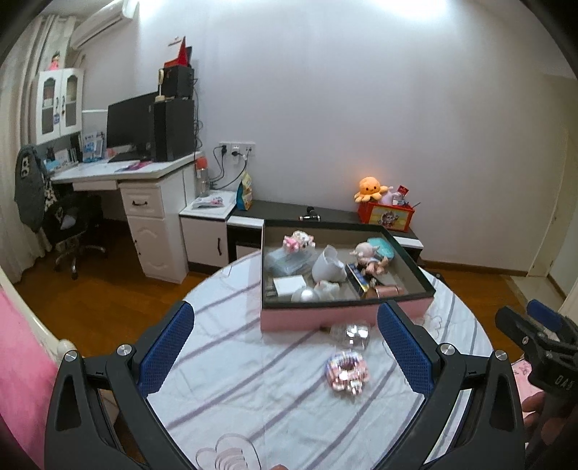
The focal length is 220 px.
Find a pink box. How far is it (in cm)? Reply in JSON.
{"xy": [280, 315], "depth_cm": 27.4}
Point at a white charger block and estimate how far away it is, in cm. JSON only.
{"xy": [288, 284], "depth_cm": 33.8}
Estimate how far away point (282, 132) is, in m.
1.273
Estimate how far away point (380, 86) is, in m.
1.047
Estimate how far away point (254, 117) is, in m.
1.237
